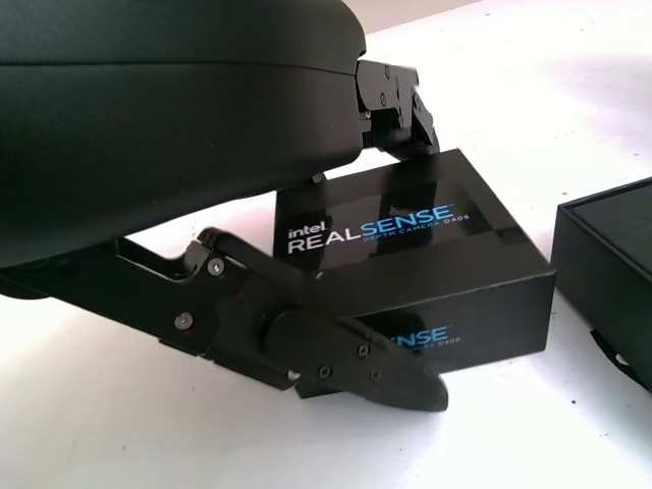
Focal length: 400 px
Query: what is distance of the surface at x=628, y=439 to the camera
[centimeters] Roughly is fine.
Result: 11 centimeters.
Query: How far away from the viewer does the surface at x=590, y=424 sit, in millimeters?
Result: 116 millimeters.
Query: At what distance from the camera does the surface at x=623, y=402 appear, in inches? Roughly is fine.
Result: 5 inches.
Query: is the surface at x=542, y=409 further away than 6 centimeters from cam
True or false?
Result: True.
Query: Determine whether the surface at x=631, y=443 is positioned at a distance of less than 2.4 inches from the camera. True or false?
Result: False.
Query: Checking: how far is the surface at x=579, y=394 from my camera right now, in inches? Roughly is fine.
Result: 5 inches.
